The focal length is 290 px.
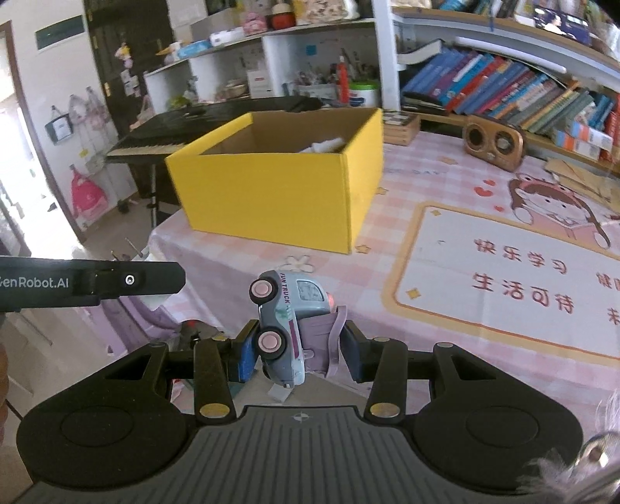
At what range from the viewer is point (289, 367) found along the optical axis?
0.373 feet

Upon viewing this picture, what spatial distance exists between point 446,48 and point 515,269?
2.081 ft

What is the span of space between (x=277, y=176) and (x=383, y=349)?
23.5cm

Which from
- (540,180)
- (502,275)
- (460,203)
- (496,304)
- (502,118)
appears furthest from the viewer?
(502,118)

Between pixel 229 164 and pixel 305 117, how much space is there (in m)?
0.21

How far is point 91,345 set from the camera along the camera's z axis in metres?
1.21

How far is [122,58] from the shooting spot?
4.459ft

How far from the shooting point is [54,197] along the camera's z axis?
5.783 ft

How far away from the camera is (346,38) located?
0.81 m

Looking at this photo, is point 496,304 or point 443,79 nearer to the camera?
point 496,304

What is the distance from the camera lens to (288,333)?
4.64 inches

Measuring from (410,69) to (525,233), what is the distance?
592 mm

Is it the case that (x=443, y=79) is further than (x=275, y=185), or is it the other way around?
(x=443, y=79)

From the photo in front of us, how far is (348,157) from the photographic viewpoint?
0.26m

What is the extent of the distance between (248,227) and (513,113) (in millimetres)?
734

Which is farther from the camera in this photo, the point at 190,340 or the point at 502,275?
the point at 190,340

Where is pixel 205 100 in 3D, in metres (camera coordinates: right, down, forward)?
(-0.387, -0.655, 1.034)

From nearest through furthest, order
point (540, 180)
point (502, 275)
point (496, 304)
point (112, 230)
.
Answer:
point (496, 304), point (502, 275), point (540, 180), point (112, 230)

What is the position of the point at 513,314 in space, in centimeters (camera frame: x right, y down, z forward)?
(21.1, 5.5, 22.3)

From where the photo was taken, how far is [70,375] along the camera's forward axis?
1.07 metres

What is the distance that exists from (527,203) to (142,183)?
2.65m

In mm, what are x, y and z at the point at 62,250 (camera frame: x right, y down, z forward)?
(-2169, -71, 2015)

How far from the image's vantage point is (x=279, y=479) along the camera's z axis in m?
0.04
